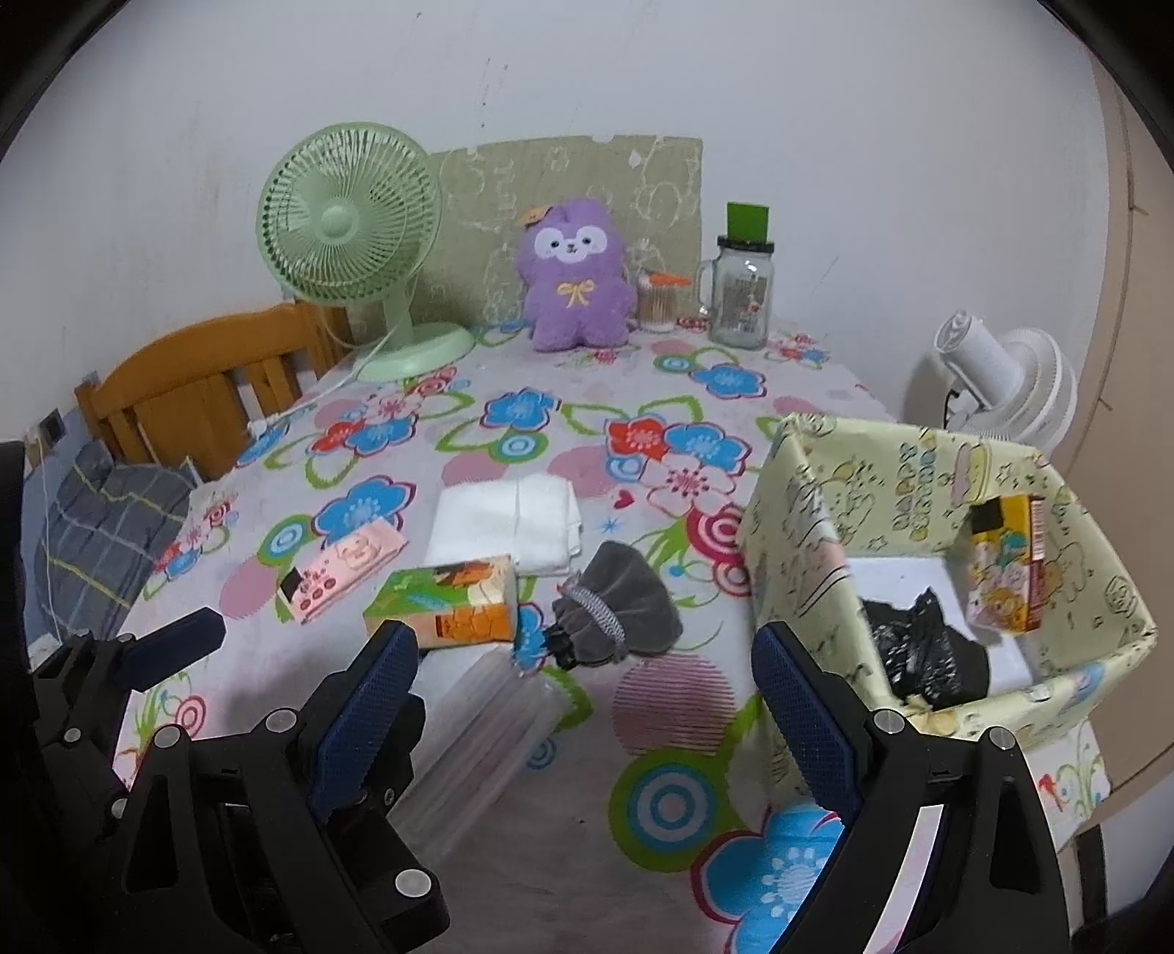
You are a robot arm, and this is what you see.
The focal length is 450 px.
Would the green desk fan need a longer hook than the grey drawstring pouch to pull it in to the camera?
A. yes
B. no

A

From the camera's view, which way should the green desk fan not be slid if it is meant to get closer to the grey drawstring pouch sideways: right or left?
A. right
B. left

B

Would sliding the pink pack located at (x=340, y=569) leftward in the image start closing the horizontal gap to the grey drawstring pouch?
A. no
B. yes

A

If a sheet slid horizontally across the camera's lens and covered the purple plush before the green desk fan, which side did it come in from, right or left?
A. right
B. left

A

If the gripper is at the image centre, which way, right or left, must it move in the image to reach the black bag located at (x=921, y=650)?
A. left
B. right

B

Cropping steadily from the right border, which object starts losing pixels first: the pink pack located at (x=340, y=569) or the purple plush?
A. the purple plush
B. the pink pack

A

